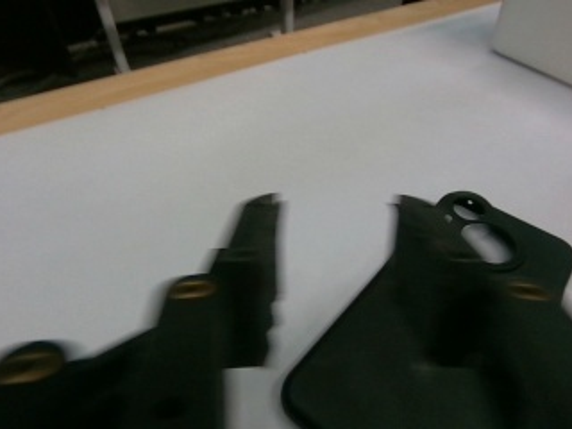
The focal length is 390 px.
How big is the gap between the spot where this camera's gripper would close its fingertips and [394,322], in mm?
83

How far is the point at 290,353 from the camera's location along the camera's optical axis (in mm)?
178

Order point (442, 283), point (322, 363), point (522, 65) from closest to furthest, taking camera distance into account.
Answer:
point (442, 283) < point (322, 363) < point (522, 65)

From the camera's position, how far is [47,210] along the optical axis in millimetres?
244

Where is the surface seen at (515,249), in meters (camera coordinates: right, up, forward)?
(0.123, -0.019, 0.202)

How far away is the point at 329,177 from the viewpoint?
26.1 centimetres

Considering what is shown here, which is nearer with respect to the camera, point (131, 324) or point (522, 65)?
point (131, 324)

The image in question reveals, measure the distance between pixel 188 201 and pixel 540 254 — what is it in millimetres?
204

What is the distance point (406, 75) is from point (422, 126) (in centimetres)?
8.3

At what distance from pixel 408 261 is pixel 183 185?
0.642 feet

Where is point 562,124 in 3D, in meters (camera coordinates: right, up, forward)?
(0.221, 0.072, 0.301)

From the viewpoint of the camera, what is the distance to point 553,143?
0.928 ft

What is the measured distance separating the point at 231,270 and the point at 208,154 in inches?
8.43

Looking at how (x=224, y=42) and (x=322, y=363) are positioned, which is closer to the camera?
(x=322, y=363)

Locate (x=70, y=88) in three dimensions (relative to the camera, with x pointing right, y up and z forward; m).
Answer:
(-0.213, 0.125, 0.390)

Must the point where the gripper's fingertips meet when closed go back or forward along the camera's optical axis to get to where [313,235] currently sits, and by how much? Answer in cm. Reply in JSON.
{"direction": "forward", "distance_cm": 11.3}

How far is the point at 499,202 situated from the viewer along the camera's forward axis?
0.242m

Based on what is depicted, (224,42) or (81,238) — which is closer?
(81,238)

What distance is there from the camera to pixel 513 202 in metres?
0.241

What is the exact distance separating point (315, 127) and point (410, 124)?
0.247 ft

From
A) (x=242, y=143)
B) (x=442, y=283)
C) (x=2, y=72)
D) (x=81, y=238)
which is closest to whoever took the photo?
(x=442, y=283)

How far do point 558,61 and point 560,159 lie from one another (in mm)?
128

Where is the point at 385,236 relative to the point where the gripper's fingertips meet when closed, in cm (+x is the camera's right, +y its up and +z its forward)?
(4.4, -0.5, 11.1)

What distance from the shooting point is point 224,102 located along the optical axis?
0.329 m

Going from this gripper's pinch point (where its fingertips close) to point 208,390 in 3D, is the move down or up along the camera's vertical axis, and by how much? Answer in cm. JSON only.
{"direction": "down", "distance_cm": 1.6}

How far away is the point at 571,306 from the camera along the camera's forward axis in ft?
0.620

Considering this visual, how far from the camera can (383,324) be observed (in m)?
0.175
